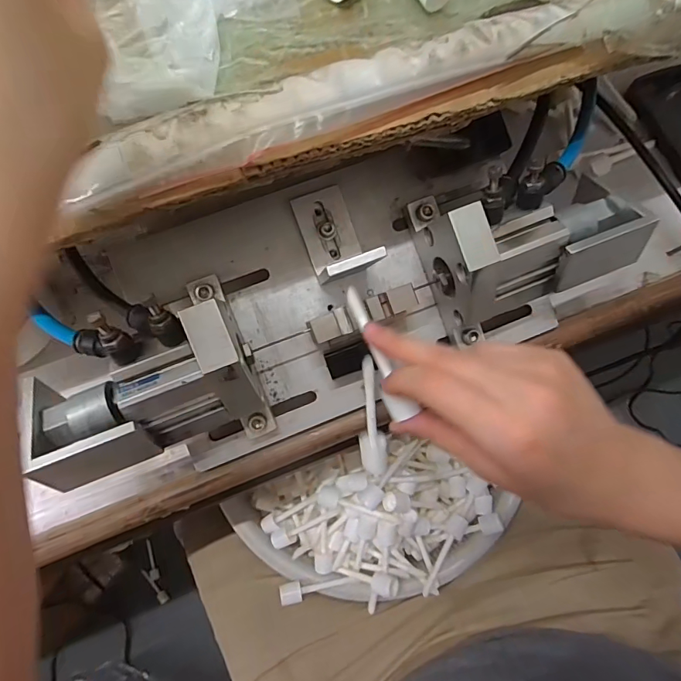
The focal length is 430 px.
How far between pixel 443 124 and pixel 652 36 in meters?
0.110

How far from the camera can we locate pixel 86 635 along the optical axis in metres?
0.879

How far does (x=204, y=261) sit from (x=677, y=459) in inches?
11.63

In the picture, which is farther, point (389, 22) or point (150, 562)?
point (150, 562)

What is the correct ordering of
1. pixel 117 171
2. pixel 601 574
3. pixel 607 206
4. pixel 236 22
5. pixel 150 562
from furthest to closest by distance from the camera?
1. pixel 150 562
2. pixel 601 574
3. pixel 607 206
4. pixel 236 22
5. pixel 117 171

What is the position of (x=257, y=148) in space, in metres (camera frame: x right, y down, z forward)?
(-0.038, -0.086, 0.191)

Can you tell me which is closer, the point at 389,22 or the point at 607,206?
the point at 389,22

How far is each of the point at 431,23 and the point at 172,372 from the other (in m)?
0.234

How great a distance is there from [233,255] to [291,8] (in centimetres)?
14.4

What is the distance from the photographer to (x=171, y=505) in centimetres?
29.6

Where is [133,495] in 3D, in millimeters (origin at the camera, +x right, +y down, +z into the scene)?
(-146, 107, 302)

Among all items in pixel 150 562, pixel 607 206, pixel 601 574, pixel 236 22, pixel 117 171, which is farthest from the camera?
pixel 150 562

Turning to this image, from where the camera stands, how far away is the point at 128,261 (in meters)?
0.293

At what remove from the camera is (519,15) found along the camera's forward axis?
0.695 feet

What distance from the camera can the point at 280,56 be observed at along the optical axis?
0.221m

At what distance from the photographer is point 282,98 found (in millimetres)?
197

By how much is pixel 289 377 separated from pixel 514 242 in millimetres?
167

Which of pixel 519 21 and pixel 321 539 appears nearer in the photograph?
pixel 519 21

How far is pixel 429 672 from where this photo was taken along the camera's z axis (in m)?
0.345

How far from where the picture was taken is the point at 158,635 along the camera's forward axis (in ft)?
2.981

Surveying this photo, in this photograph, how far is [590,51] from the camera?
216mm

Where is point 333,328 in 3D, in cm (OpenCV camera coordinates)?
(-0.5, -0.8, 27.0)

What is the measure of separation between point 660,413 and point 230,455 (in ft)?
4.301
